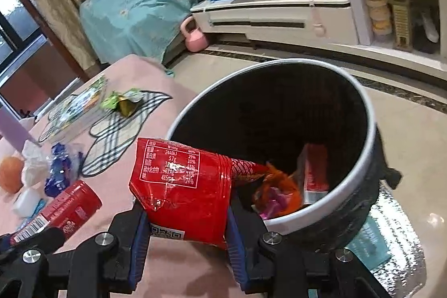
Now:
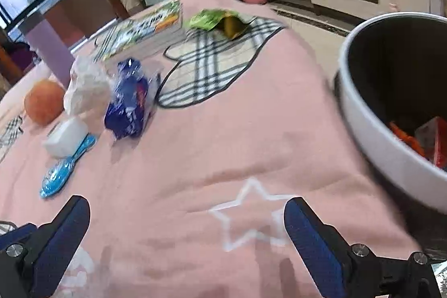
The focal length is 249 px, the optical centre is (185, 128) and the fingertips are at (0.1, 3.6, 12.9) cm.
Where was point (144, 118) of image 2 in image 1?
[71, 186]
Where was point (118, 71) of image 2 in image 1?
[51, 153]
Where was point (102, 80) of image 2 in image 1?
[44, 160]
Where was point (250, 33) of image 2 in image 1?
[140, 110]
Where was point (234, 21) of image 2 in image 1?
[127, 102]
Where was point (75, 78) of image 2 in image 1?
[26, 160]
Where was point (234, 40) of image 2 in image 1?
[130, 117]
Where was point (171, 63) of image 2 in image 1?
[92, 139]
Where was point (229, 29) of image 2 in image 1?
[124, 109]
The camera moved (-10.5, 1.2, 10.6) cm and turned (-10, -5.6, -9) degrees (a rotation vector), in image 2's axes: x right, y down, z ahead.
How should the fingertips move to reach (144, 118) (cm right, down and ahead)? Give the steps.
In image 1: (71, 186)
Lens distortion: too large to triangulate
Depth ≈ 27.1 cm
Right of the camera = (x - centre x) · depth / focal length = (144 - 185) · 27.1 / 249 = -4.5 cm
Down from the camera = (y - centre y) · depth / focal length = (118 - 128) · 27.1 / 249 = -1.1 cm
From the fingertips = (right, down, depth) - fingertips = (-4.5, -1.1, 27.1) - (0.1, 3.6, 12.9) = (-4.6, -4.7, 14.2) cm
Between the fingers? no
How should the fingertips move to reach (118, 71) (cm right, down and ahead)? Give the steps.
In image 1: (51, 153)
Lens distortion: too large to triangulate
Depth ≈ 28.3 cm
Right of the camera ≈ -7.9 cm
Down from the camera ≈ -6.8 cm
From the fingertips = (right, down, depth) - fingertips = (-7.9, -6.8, 28.3) - (0.1, 3.6, 12.9) = (-8.0, -10.4, 15.4) cm
Between the fingers? no
